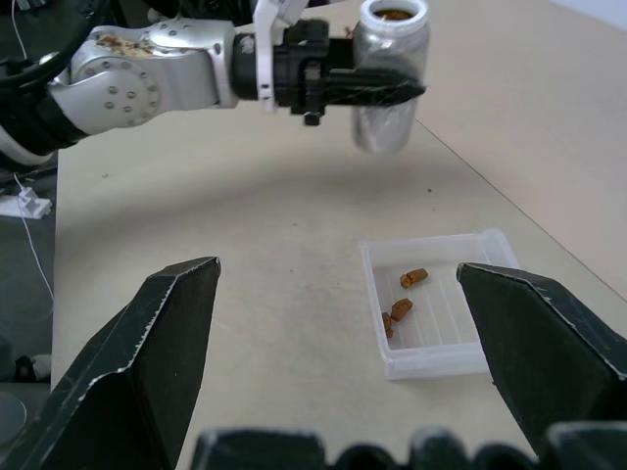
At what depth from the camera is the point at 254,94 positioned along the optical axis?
0.28 meters

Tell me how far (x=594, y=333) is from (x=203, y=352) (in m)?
0.08

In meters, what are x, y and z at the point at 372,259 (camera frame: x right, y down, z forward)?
(0.055, 0.021, 0.330)

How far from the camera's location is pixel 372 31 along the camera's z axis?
0.839 ft

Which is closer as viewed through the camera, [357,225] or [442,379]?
[442,379]

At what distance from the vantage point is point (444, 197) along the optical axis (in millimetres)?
377

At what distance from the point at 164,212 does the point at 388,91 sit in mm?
238

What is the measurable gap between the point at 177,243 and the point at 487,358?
305mm

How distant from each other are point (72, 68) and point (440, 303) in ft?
1.00

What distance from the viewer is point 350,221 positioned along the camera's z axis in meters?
0.36

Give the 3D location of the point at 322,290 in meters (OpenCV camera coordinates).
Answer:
(0.012, 0.044, 0.314)

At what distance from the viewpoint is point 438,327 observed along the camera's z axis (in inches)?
11.00

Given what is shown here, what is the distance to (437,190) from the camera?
1.260ft

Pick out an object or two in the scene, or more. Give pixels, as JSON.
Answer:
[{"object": "clear box", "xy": [436, 313]}]

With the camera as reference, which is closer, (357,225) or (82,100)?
(82,100)

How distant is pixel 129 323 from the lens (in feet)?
0.21

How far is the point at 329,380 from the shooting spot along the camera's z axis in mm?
265
